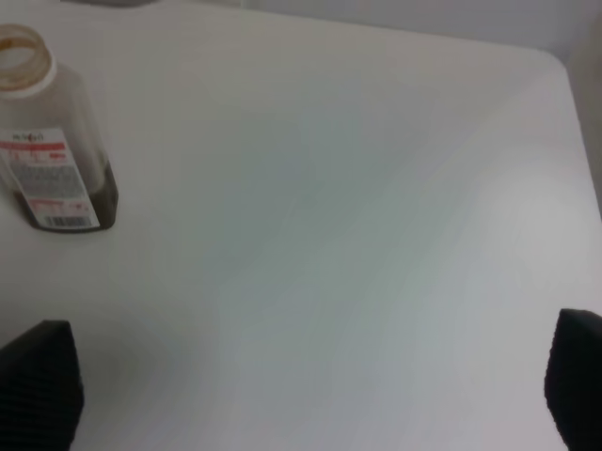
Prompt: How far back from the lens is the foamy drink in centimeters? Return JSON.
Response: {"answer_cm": null}

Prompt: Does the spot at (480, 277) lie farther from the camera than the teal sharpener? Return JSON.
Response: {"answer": null}

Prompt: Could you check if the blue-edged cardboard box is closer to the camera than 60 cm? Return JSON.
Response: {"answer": null}

Prompt: Who is nearer to the camera, the spot at (70, 283) or the bottle? Return JSON.
Response: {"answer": "bottle"}

